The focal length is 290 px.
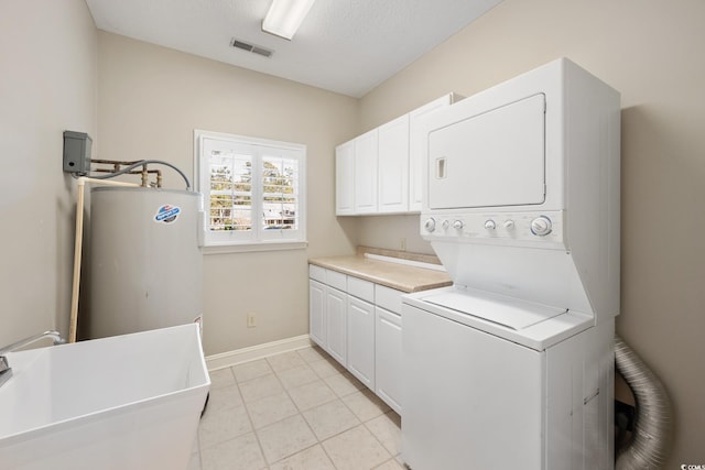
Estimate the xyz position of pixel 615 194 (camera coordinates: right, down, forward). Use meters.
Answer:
(1.23, -0.19, 1.37)

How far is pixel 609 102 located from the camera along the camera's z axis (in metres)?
1.29

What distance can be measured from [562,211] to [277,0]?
6.73 feet

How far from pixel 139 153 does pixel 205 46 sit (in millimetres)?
1036

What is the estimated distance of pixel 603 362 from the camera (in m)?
1.29

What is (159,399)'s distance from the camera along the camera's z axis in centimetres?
74

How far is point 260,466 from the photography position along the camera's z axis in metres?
1.58

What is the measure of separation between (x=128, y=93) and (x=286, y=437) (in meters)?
2.76

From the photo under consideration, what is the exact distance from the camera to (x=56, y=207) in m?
1.51

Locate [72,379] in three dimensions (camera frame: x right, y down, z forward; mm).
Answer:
(-1022, 526, 1064)

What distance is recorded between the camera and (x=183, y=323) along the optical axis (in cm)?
186

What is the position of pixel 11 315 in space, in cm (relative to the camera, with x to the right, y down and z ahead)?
(-128, 30, 109)

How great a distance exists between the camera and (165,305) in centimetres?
178

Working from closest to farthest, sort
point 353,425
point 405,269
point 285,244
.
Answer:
point 353,425
point 405,269
point 285,244

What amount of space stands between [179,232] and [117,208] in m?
0.33

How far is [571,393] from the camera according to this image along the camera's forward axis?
1.10 m

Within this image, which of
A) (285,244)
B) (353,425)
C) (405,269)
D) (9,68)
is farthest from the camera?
(285,244)

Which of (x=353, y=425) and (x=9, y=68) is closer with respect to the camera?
(x=9, y=68)

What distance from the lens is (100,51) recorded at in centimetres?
219

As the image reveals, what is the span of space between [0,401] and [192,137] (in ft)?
7.24

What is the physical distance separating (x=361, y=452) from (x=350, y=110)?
321 cm

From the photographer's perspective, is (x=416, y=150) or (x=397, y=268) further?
(x=397, y=268)

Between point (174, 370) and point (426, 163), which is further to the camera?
point (426, 163)
